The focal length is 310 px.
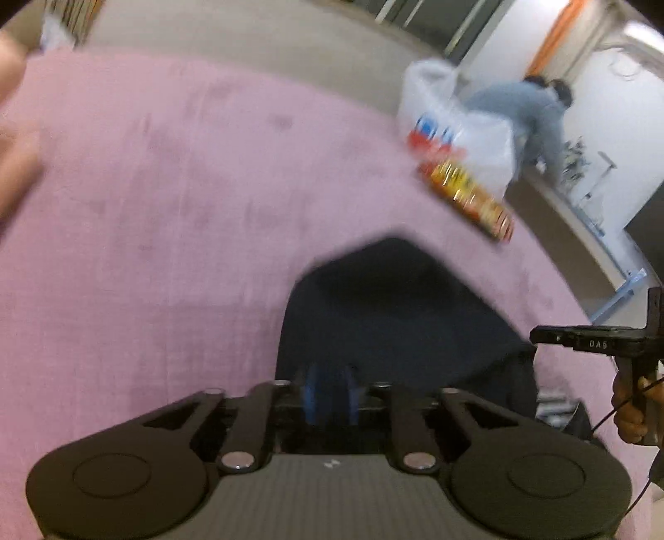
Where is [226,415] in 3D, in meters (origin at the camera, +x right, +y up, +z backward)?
(-0.032, -0.037, -0.086)

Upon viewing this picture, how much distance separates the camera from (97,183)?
0.245m

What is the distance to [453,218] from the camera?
587 mm

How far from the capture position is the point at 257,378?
0.210 m

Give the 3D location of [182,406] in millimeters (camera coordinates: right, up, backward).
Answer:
(-45, -33, -81)

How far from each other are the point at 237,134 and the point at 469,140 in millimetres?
680

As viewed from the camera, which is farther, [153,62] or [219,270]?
[153,62]

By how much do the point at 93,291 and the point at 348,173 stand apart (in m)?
0.422

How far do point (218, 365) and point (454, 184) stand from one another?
59.0 centimetres

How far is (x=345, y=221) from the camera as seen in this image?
15.34 inches

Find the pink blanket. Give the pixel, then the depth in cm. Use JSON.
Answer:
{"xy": [165, 207], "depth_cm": 27.0}

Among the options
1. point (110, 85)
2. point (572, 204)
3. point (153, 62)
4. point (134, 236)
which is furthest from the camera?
point (572, 204)

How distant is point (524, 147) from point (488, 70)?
0.843 meters

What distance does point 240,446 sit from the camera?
6.5 cm

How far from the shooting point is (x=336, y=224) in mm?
377

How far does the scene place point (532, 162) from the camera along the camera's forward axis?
127.0cm

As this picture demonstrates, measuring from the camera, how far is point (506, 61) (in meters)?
1.387

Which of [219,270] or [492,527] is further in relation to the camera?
[219,270]
